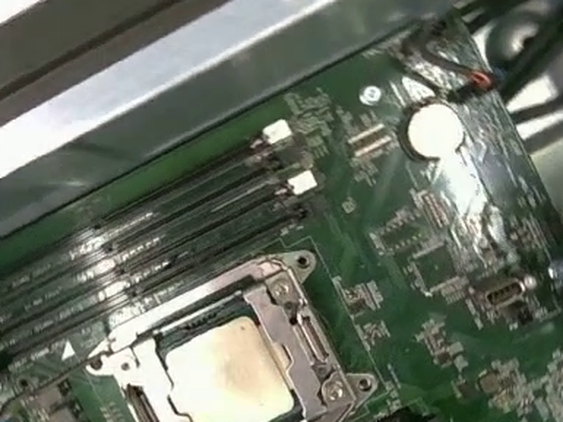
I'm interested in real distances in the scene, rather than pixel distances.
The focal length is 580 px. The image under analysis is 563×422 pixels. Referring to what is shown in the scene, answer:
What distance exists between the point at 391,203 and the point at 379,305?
0.042m

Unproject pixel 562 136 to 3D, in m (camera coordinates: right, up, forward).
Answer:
(0.116, 0.031, 0.256)

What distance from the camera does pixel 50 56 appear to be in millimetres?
79

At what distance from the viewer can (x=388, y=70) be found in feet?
0.773

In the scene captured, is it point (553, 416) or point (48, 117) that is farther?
point (553, 416)

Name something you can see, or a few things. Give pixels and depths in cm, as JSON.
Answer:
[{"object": "cpu", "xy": [234, 378], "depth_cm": 22.9}]

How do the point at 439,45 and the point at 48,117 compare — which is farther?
the point at 439,45

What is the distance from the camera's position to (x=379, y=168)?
23.7cm

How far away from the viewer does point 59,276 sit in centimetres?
22.9

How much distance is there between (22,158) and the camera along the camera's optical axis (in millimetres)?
81

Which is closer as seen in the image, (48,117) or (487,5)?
(48,117)

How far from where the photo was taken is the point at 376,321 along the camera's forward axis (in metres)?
0.240

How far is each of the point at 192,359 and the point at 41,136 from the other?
163 mm

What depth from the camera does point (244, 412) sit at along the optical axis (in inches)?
9.07

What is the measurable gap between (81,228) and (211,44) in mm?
166

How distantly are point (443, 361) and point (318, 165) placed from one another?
0.095 m

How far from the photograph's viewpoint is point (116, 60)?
80 millimetres

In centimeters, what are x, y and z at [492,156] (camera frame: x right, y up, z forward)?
(8.2, 2.1, 24.0)
